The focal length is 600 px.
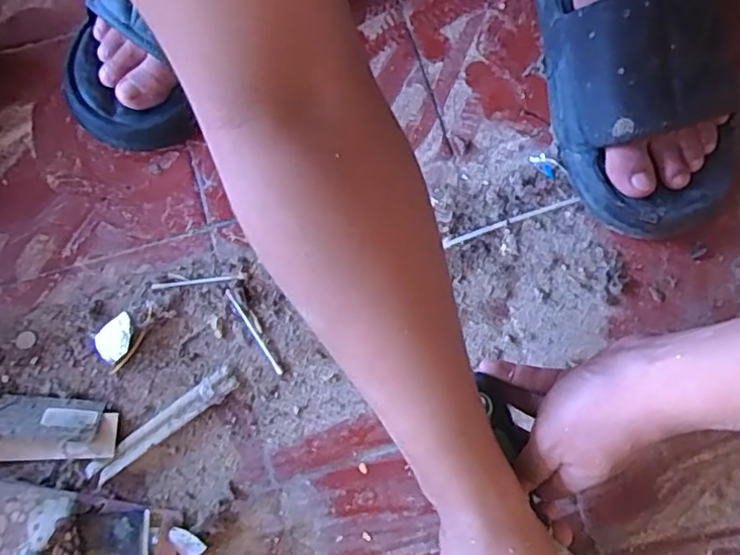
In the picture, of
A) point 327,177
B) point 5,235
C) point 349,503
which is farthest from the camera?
point 5,235

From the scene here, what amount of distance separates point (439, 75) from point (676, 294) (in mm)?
252

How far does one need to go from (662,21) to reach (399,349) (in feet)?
0.966

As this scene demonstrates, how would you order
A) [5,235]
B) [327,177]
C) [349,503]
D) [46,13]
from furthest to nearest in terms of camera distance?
[46,13], [5,235], [349,503], [327,177]

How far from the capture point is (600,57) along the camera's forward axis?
42.3cm

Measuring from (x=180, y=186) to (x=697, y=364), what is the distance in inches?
14.89

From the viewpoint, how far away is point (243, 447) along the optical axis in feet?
1.417

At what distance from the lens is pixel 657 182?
1.433 ft

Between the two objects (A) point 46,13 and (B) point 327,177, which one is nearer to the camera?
(B) point 327,177

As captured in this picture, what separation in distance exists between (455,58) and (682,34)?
16.9 centimetres

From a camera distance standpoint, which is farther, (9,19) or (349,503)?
(9,19)

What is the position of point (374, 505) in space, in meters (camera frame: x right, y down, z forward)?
(0.003, 0.159, 0.422)

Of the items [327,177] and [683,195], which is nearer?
[327,177]

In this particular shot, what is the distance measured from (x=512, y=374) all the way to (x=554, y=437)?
0.241 ft

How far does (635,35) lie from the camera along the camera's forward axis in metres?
0.406

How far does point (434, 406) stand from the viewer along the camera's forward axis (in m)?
0.299

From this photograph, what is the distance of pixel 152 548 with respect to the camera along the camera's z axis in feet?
1.337

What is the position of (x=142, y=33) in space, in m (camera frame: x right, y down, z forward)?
(-0.161, -0.173, 0.429)

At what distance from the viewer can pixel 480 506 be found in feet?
1.024

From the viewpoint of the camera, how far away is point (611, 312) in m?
0.449

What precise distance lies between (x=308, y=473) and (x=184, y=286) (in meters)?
0.167

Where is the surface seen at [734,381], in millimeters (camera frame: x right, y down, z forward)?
(152, 44, 252)

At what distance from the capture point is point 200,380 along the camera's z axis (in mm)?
441
